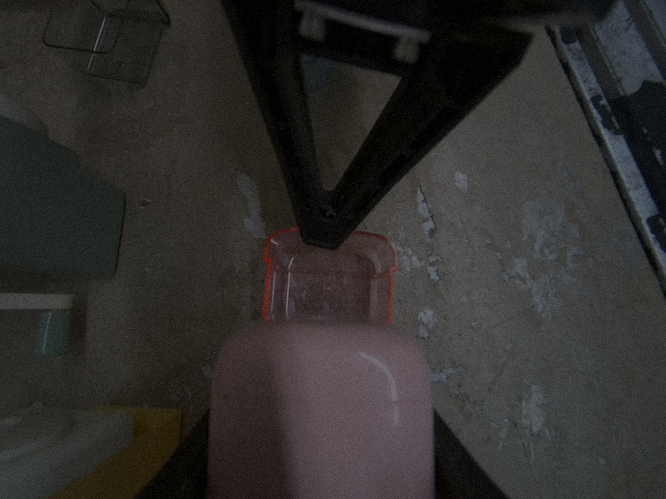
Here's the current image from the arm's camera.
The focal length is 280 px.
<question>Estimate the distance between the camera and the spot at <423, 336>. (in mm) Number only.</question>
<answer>140</answer>
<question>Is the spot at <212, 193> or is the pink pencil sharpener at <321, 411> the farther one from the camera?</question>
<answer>spot at <212, 193></answer>
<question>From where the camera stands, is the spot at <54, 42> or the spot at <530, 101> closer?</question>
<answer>spot at <530, 101></answer>
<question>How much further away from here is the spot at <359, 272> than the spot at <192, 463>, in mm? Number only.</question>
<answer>76</answer>
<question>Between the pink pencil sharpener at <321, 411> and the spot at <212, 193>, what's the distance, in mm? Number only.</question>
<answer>138</answer>
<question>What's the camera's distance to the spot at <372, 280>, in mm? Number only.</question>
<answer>146</answer>
